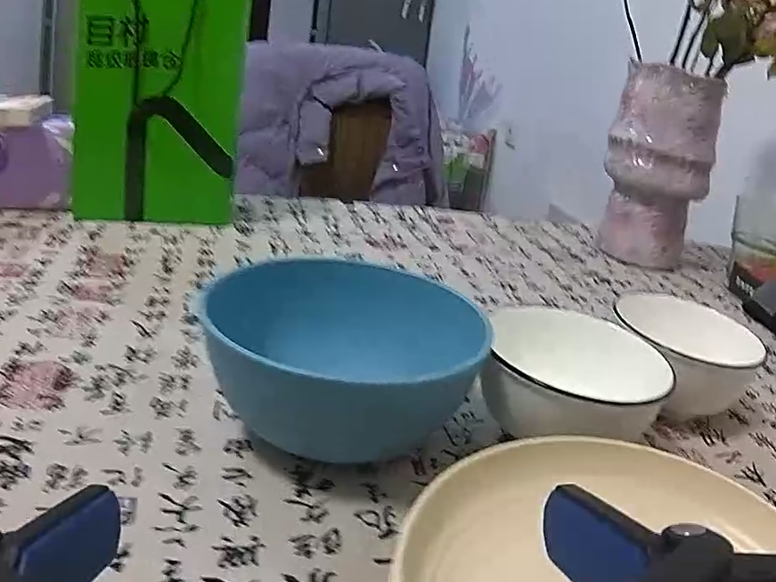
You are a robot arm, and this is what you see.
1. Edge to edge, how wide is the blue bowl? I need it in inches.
Somewhere near 4.8 in.
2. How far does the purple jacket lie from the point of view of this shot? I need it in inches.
Roughly 51.5 in from the viewpoint.
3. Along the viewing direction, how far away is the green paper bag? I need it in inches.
Somewhere near 24.1 in.
